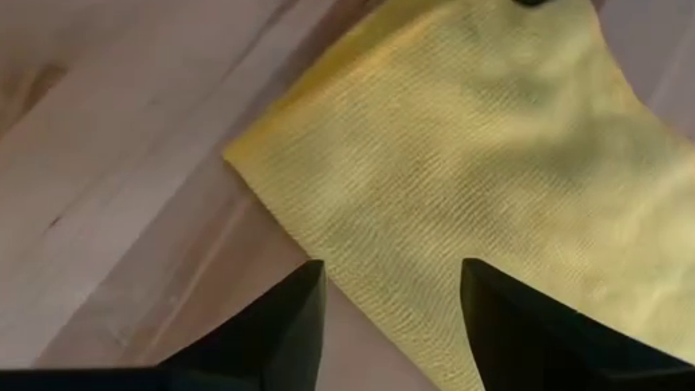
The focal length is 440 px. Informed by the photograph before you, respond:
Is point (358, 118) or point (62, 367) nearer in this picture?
point (62, 367)

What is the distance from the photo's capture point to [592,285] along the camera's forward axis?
173mm

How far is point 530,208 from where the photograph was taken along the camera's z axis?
0.166 metres

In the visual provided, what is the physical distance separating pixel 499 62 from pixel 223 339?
0.148 metres

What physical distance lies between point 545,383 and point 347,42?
0.405ft

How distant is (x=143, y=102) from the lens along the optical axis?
132mm

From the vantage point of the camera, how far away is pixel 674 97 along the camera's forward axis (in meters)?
0.200

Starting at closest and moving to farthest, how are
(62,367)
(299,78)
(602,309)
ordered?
(62,367) < (299,78) < (602,309)

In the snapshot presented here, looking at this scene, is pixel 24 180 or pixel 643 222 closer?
pixel 24 180

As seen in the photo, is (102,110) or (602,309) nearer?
(102,110)

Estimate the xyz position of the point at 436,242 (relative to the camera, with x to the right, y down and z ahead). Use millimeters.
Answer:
(31, 17, 154)

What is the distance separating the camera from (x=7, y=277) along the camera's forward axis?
0.118m

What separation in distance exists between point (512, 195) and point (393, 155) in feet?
0.162

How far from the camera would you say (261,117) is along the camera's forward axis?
0.467ft

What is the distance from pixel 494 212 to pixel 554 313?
9.1 centimetres

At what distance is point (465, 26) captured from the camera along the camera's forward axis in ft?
0.542

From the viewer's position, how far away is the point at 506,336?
79 millimetres

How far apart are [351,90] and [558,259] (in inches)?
4.07

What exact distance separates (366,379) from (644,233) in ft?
0.437

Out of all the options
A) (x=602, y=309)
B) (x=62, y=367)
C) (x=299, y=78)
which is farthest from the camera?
(x=602, y=309)

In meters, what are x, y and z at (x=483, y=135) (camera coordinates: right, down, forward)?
(0.051, -0.023, 0.164)

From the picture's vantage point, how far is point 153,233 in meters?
0.130

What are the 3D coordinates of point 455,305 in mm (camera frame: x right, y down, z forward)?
(39, 40, 156)
